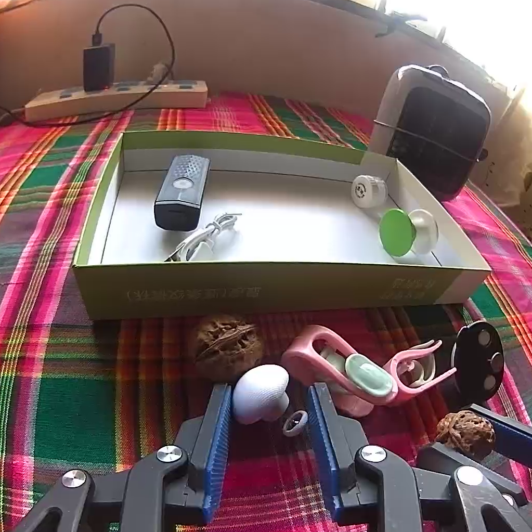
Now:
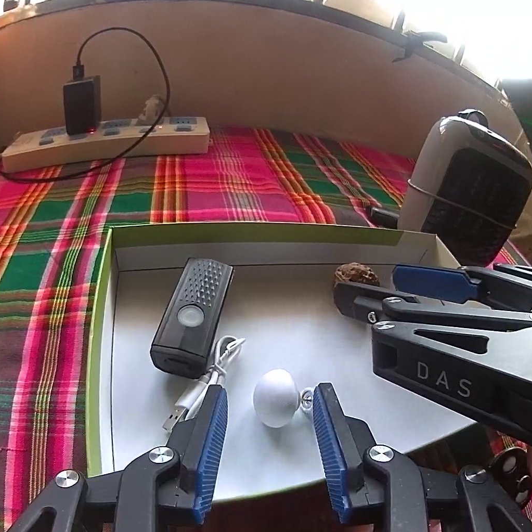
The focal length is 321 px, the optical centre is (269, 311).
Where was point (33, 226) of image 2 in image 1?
[53, 151]
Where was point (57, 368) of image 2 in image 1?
[65, 229]
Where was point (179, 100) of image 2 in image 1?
[181, 68]
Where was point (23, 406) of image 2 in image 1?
[31, 253]
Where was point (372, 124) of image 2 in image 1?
[358, 93]
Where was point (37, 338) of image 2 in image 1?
[51, 213]
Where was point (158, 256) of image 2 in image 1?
[157, 158]
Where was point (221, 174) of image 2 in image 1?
[215, 120]
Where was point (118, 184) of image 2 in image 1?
[127, 125]
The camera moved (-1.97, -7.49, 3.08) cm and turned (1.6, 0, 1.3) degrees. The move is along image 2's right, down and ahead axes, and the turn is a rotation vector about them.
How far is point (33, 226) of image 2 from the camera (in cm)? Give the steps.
Match in image 1: (53, 151)
Lens distortion: too large to triangulate
Depth by eye ≈ 20.4 cm
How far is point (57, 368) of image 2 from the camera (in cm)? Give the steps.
Match in image 1: (65, 229)
Lens distortion: too large to triangulate
Depth by eye ≈ 14.1 cm
